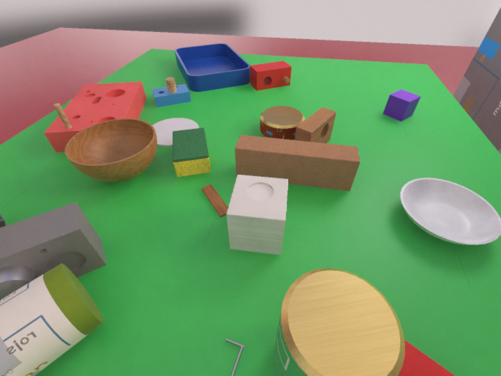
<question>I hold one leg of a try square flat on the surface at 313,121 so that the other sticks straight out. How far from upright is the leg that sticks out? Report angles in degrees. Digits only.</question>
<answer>0</answer>
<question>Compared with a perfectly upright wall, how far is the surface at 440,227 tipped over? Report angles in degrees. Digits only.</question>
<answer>90</answer>
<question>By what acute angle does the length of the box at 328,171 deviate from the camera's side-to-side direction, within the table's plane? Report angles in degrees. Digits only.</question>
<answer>11</answer>
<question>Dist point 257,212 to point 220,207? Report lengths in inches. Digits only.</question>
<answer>4.1</answer>
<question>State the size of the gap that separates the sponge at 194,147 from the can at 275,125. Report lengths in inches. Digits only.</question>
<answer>4.3</answer>
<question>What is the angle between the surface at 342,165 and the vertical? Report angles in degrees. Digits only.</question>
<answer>0</answer>
